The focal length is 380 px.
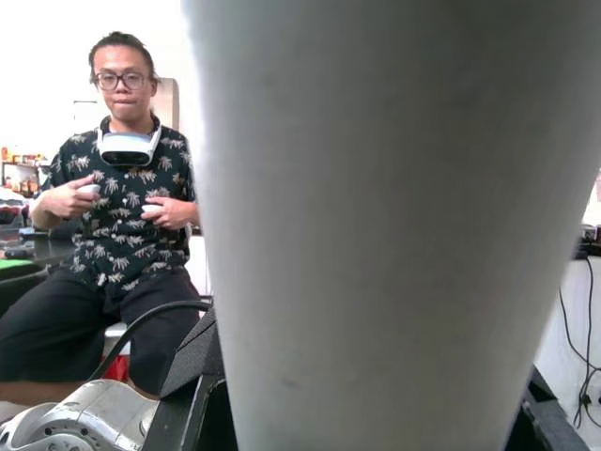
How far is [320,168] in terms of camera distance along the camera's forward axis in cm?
4.5

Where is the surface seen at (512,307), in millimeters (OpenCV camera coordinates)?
(29, 12, 51)

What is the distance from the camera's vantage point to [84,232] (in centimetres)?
123.0

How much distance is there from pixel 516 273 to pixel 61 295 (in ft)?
4.112

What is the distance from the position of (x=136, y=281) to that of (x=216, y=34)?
4.059 ft

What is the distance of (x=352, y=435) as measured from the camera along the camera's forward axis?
57 millimetres

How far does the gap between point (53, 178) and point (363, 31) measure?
1.448 meters

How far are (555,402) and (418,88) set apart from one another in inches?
2.40

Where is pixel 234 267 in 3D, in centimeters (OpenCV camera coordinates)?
(-0.9, 0.6, 5.4)

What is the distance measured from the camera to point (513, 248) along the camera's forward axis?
0.047 meters

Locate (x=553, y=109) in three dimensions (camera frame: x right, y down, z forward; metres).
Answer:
(0.028, -0.012, 0.041)

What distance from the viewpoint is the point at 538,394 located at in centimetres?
6.7

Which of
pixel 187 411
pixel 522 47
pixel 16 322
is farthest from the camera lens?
pixel 16 322

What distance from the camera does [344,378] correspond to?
0.054 metres

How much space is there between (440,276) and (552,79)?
0.025 meters

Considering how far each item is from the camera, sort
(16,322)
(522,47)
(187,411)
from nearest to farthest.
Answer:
(522,47) < (187,411) < (16,322)

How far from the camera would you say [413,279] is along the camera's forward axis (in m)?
0.048

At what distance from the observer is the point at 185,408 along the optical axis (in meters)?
0.062

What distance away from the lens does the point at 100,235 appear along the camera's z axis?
1.217 m

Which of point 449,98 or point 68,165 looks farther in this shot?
point 68,165

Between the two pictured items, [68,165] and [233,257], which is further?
[68,165]

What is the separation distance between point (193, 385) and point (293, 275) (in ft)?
0.103

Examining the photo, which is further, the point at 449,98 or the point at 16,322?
the point at 16,322
